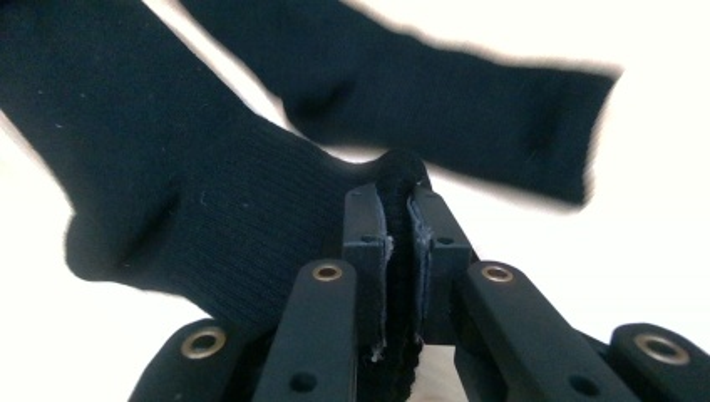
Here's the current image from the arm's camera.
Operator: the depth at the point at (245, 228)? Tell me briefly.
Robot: The point at (245, 228) has a depth from the camera of 11.5 cm.
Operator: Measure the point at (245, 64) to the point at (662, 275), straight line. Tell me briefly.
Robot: The distance of the point at (245, 64) from the point at (662, 275) is about 21.2 cm.
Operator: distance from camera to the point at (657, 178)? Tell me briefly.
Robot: The point at (657, 178) sits 15.6 cm from the camera.
